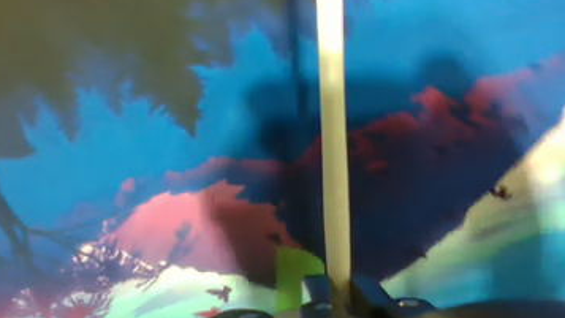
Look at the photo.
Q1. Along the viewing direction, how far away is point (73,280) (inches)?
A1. 21 inches

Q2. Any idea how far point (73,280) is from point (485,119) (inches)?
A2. 13 inches

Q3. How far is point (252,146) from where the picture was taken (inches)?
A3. 21 inches

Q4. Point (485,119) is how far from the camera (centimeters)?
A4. 55 centimeters

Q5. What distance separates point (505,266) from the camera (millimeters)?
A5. 582 millimeters

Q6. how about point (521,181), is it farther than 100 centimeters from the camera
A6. No

